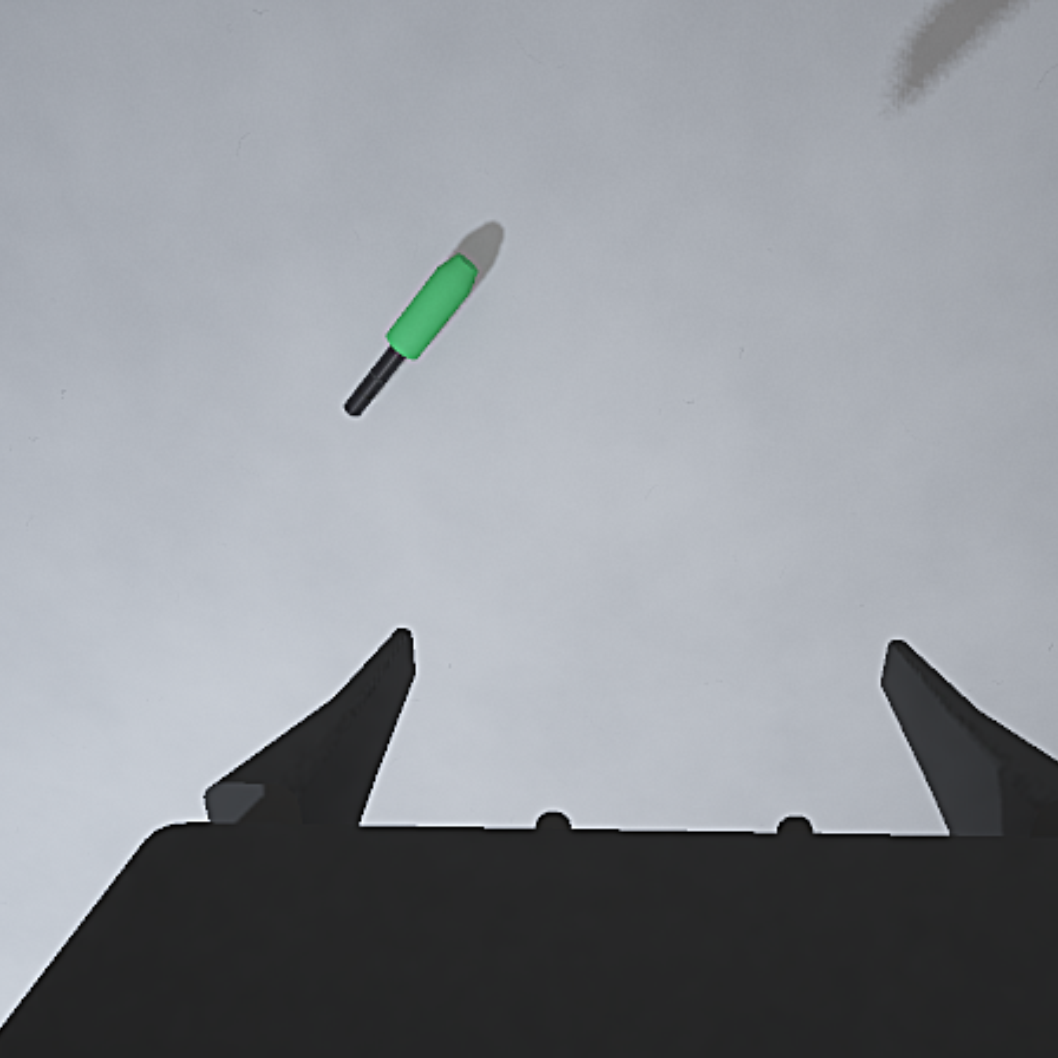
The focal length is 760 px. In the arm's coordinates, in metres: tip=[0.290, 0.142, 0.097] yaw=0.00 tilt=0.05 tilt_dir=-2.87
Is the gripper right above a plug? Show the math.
Plug: at (416, 327)
Where the gripper would land: (654, 497)
Offset right in the image ≈ -0.078 m
Offset up in the image ≈ 0.058 m
Image right, in the arm's axes = (cos(yaw), sin(yaw)) = (cos(0.00), sin(0.00)) = (1.000, 0.000)
Image up, in the arm's axes = (-sin(yaw), cos(yaw)) = (0.000, 1.000)
Move = offset right × image right + offset up × image up = -0.078 × (1.000, 0.000) + 0.058 × (0.000, 1.000) = (-0.078, 0.058) m
Target = tip + move = (0.290, 0.142) + (-0.078, 0.058) = (0.212, 0.200) m
Length of the move = √((-0.078)² + 0.058²) = 0.097 m
Lined up (within 0.02 m)? 0.097 ≥ 0.02, so no
